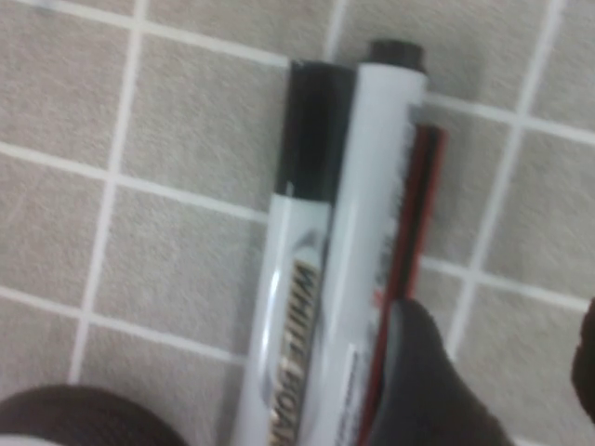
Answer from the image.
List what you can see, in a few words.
two white markers, a dark red pen or pencil, black gripper parts, a tiled surface
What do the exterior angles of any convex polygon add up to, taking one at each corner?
They always add up to 360 degrees.
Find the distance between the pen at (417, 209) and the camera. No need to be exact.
Around 15 cm.
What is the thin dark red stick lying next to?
It is lying next to a white marker, on its right side.
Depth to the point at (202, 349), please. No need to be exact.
Around 17 cm.
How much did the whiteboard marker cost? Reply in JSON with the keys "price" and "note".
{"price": null, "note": "The photo can't show what the marker cost."}
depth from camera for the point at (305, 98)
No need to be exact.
Around 14 cm.
